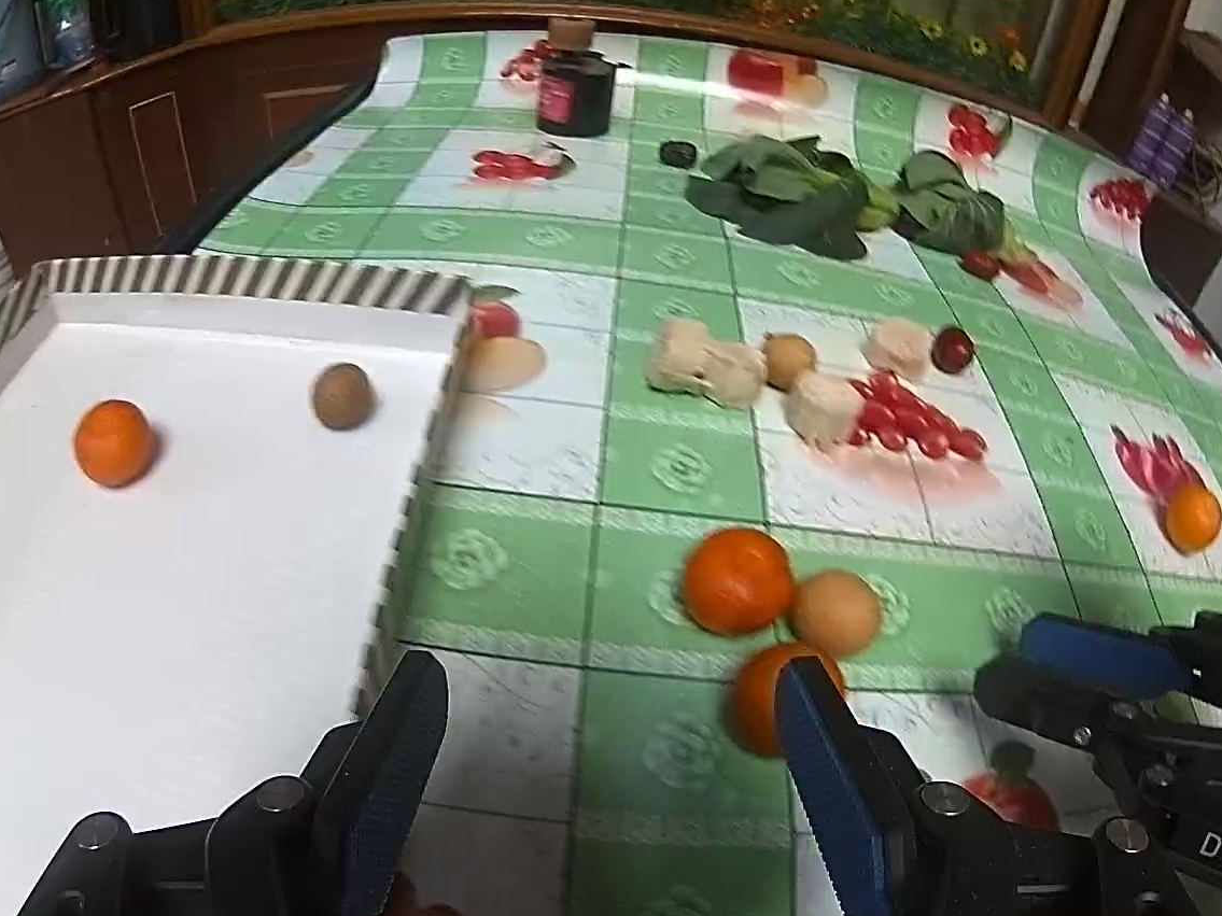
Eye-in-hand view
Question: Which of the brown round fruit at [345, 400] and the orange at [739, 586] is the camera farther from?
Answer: I'd go with the brown round fruit.

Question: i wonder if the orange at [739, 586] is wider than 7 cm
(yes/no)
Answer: No

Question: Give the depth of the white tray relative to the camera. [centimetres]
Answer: I'd say 15.7 cm.

